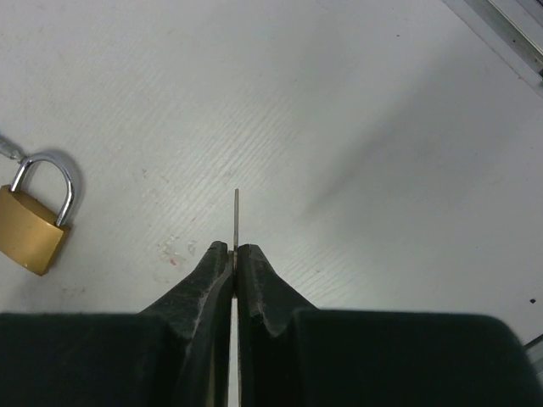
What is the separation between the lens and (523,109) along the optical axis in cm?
23.9

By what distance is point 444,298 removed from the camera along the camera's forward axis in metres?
0.27

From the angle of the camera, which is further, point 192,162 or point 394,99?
point 192,162

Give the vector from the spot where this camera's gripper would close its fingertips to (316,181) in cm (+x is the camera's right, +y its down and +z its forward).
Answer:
(4.6, -3.4, 11.6)

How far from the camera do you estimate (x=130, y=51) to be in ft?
0.86

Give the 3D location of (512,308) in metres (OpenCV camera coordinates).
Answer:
(0.166, 0.072, 0.266)

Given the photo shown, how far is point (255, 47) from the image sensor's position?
251 millimetres

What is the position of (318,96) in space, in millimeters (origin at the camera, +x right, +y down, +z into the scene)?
(31, -73, 252)

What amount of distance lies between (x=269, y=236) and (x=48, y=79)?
21.2 cm

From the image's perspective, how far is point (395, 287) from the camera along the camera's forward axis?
274 millimetres

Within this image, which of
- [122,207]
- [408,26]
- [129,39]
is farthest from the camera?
[122,207]

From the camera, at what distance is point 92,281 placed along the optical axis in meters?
0.31

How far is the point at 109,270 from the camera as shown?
11.92 inches

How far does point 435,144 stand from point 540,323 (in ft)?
0.47

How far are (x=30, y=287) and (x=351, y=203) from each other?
291mm

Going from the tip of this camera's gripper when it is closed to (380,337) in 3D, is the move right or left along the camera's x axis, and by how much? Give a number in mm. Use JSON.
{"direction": "right", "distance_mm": 25}

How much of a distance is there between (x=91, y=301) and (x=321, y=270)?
0.661 ft

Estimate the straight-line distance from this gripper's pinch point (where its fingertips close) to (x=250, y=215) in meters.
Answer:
0.13

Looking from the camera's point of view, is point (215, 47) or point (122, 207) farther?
point (122, 207)

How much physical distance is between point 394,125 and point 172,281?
204 millimetres

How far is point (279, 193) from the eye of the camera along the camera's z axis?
27.0 cm

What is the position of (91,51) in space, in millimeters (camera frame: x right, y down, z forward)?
(-136, -115, 265)

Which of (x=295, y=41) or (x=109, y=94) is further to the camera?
(x=109, y=94)

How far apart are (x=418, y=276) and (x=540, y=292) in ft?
0.26

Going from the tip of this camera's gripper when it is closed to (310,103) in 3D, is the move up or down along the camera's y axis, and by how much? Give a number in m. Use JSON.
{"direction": "up", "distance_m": 0.086}

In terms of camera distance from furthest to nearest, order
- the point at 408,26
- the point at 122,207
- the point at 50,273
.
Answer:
the point at 50,273 → the point at 122,207 → the point at 408,26

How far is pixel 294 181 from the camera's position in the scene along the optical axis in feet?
0.88
